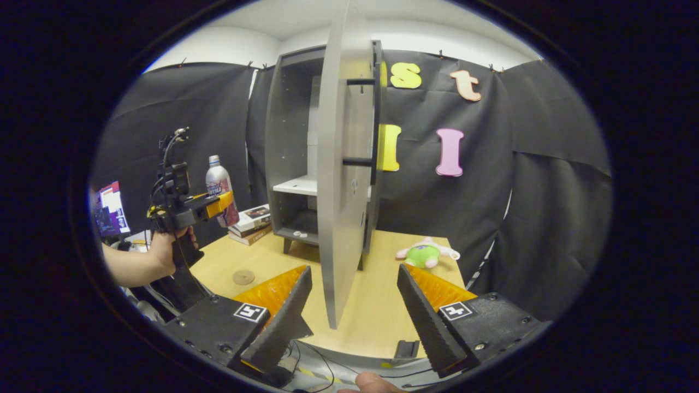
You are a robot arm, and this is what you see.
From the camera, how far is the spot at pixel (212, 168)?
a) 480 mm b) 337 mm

b) 337 mm

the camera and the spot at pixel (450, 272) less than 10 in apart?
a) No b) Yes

a) No

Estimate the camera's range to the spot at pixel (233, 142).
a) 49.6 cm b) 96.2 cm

b) 96.2 cm

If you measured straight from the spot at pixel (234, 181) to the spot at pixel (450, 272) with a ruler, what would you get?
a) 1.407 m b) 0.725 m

a) 1.407 m

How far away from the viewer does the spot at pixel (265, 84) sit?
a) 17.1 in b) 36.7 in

b) 36.7 in

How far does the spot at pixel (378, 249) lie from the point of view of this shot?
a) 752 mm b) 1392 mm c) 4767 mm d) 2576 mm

a) 752 mm

